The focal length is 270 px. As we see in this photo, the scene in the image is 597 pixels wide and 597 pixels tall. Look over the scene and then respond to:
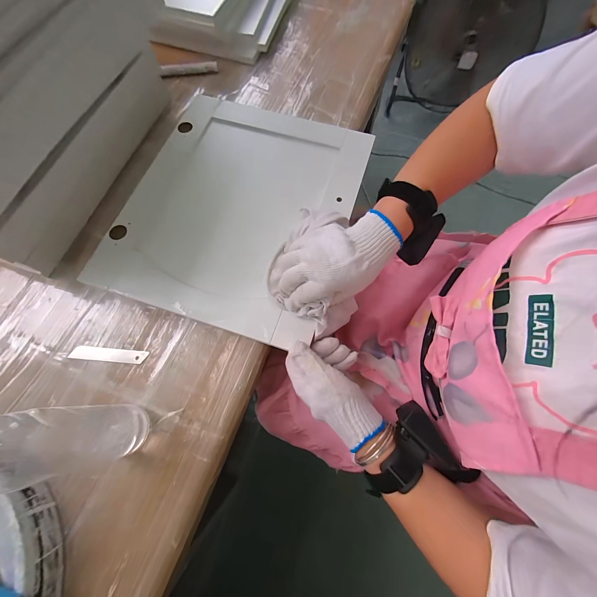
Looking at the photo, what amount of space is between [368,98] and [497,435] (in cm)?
56.9

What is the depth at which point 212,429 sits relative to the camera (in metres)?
0.321

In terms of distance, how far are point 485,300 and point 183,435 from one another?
1.138ft

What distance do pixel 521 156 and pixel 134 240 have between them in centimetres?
48.4

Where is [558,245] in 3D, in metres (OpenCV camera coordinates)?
(0.192, -0.039, 0.196)

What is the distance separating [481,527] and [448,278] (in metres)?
0.292

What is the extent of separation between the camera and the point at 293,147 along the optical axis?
457mm

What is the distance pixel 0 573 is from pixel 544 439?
48.9 cm

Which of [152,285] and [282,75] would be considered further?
[282,75]

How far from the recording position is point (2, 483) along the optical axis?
0.275 metres

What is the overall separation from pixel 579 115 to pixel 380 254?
0.596 feet

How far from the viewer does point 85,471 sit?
30.1 centimetres

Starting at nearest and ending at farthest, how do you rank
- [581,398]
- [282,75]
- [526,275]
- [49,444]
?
[581,398], [526,275], [49,444], [282,75]

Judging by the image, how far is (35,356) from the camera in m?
0.346

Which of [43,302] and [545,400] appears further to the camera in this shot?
[43,302]

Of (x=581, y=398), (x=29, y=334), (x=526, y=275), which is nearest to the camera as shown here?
(x=581, y=398)

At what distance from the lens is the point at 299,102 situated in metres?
0.506

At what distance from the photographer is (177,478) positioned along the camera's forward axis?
296 mm

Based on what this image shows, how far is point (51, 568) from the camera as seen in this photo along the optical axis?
26.3 cm

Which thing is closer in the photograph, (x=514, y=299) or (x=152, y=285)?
(x=514, y=299)

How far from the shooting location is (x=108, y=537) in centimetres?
28.1

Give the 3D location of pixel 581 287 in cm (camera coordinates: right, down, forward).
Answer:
(19.4, -0.8, 18.2)

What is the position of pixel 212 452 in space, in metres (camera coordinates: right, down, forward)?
(-0.100, 0.179, 0.309)
